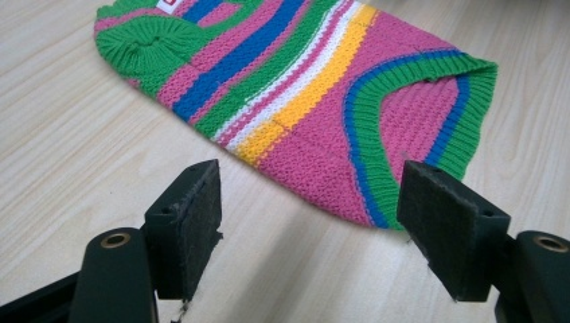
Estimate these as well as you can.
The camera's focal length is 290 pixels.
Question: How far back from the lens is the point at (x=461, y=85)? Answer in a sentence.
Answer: In camera coordinates, the point at (x=461, y=85) has a depth of 19.8 centimetres.

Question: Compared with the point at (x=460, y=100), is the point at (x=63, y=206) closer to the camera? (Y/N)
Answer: Y.

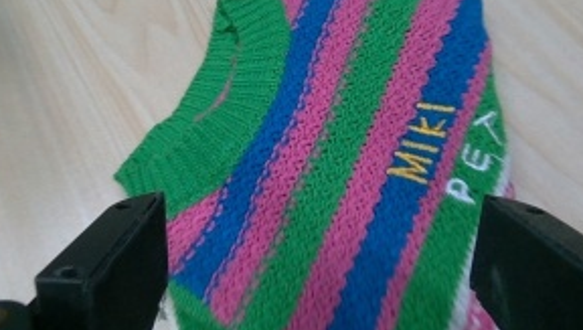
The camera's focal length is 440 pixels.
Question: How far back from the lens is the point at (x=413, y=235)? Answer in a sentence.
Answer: In camera coordinates, the point at (x=413, y=235) has a depth of 14.6 centimetres.

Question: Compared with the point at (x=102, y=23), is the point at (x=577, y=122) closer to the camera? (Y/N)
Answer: Y.

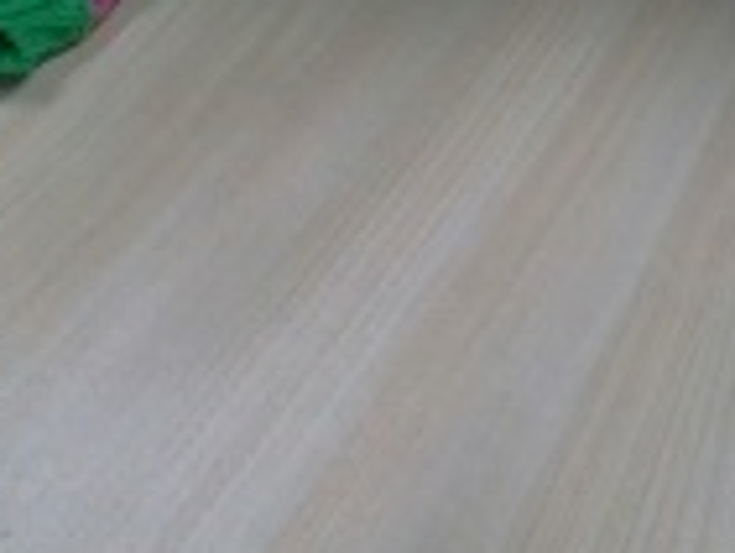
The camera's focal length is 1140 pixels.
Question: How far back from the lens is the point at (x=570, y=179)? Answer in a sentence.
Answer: In camera coordinates, the point at (x=570, y=179) has a depth of 23.4 centimetres.

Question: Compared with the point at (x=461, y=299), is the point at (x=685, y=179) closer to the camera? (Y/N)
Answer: N.

